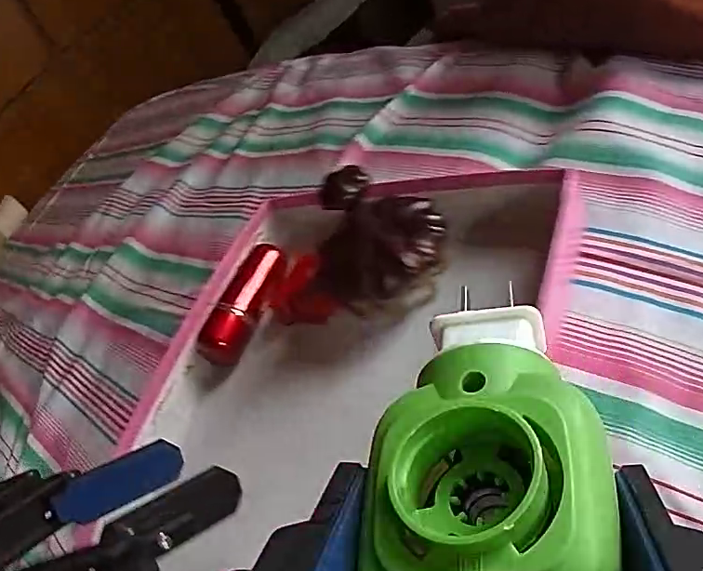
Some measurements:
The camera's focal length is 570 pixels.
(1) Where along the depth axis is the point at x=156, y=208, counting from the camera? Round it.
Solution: Maybe 0.50m.
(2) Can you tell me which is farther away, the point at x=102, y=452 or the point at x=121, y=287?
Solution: The point at x=121, y=287 lies farther out.
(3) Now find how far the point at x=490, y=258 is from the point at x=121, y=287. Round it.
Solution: Roughly 0.32m in a straight line.
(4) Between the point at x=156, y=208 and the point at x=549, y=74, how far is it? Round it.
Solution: ~0.35m
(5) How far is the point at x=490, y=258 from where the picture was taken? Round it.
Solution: The depth is 0.26m.
